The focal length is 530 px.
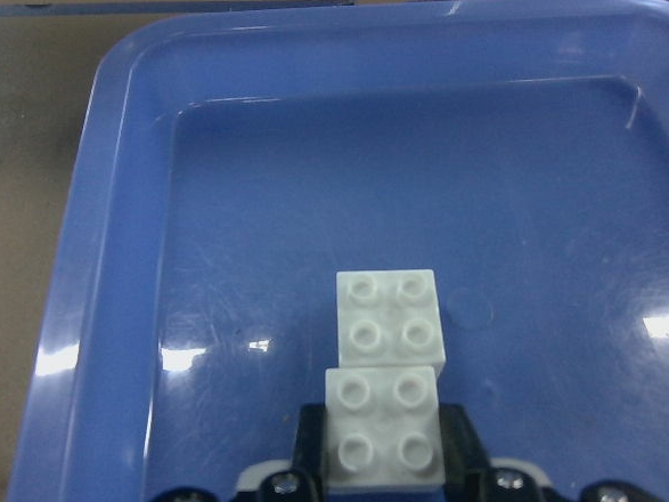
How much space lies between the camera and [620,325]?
0.18m

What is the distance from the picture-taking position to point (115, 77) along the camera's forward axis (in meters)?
0.21

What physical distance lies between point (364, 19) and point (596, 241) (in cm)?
13.4

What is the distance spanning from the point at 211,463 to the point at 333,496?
38 mm

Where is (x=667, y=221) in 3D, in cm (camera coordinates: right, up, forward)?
(13.3, 1.2, 20.8)

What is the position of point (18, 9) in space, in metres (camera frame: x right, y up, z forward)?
(-0.170, 0.130, 0.286)

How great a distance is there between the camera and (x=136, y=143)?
8.23 inches

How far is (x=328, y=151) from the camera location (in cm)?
22.9

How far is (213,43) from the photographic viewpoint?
0.750 feet

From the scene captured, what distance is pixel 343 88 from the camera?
24.6 cm

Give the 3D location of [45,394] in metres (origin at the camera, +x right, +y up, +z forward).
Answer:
(-0.079, -0.039, 0.145)

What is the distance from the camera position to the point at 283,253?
7.95 inches

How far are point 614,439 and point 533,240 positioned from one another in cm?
7.5

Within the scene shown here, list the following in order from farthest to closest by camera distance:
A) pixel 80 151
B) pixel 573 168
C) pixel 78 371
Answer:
pixel 573 168 > pixel 80 151 > pixel 78 371

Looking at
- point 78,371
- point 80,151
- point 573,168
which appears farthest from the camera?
point 573,168

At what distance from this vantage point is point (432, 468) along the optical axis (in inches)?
5.55

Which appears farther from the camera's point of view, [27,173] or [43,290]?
[27,173]

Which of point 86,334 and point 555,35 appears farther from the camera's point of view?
point 555,35

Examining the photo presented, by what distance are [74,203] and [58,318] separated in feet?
0.14

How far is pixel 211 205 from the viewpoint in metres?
0.21

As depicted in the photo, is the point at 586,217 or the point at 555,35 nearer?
the point at 586,217

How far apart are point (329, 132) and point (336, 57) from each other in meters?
0.03

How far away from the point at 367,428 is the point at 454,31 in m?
0.18
